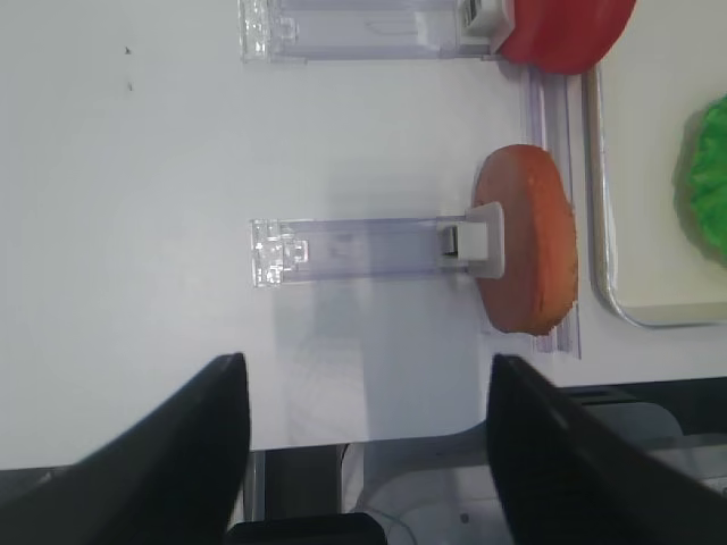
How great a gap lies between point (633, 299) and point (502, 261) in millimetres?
123

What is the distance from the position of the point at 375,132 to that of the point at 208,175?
98 millimetres

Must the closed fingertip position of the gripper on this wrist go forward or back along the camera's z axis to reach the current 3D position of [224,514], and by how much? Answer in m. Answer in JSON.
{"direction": "back", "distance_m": 0.018}

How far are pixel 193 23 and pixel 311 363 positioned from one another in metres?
0.20

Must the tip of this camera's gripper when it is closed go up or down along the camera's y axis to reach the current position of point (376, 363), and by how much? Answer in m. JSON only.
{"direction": "down", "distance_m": 0.039}

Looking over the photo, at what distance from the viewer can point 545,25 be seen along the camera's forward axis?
267 millimetres

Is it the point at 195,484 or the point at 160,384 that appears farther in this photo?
the point at 160,384

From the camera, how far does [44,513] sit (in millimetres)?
63

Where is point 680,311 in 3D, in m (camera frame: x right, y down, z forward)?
(0.187, 0.038, 0.332)

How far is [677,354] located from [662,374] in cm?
1.5

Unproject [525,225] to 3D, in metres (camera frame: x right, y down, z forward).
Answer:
(0.070, -0.010, 0.244)

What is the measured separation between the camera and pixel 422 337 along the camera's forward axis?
1.066ft

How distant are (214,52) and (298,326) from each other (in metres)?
0.16

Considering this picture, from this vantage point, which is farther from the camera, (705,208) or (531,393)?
(705,208)

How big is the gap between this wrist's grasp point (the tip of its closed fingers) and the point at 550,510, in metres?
0.05

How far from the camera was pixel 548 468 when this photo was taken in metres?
0.09

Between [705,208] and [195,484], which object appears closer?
[195,484]

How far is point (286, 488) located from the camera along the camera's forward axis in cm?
33.7

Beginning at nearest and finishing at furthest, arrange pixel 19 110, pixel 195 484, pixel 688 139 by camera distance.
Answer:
pixel 195 484 < pixel 19 110 < pixel 688 139

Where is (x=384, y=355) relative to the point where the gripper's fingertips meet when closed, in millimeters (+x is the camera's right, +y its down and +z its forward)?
(10, 35, 201)

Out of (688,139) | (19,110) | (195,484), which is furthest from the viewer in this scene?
(688,139)

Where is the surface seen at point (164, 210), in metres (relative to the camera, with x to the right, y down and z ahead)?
(-0.111, -0.020, 0.310)

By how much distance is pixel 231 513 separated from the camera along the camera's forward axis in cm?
10.9

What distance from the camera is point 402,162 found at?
0.33 metres

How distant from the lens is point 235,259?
0.31 metres

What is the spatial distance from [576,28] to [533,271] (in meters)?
0.12

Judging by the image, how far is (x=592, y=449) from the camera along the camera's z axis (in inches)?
3.13
